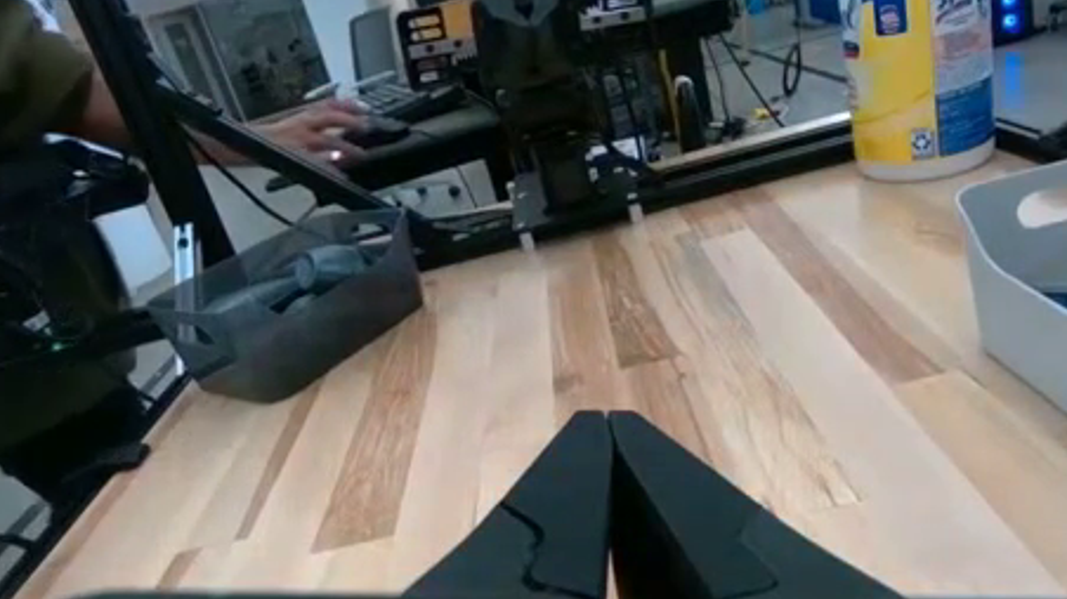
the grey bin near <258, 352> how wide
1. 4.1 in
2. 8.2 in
2.
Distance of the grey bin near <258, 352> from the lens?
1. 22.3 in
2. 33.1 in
1.
